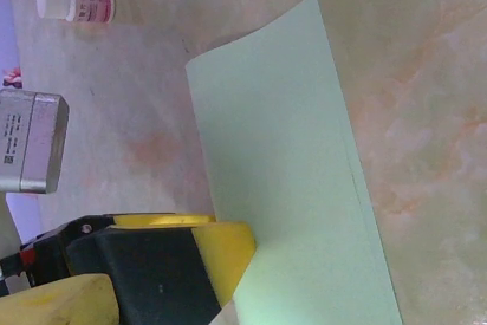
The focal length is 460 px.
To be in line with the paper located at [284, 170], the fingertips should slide 1.5 centimeters to the left.
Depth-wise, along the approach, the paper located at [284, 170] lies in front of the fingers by 12.1 centimeters.
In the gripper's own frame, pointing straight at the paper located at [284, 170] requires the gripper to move down.
